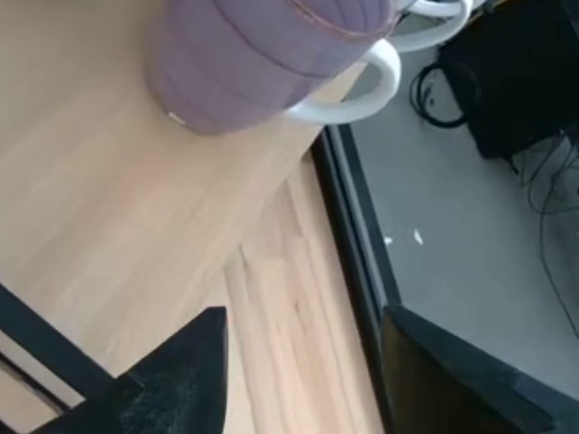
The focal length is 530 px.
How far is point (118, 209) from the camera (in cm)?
23.9
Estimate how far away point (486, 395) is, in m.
0.068
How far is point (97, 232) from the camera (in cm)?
22.9
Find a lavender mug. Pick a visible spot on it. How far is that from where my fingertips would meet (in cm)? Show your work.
Where the fingertips would meet: at (312, 326), depth ≈ 10.9 cm
Lavender mug: at (281, 2), depth ≈ 19.0 cm
Ahead = object depth − fingertip depth = 19.0 − 10.9 = 8.1 cm
Right of the fingertips ≈ -0.3 cm
Down from the fingertips ≈ -10.2 cm
Straight-line distance = √(ahead² + right² + down²) = √(8.1² + (-0.3)² + (-10.2)²) = 13.0 cm
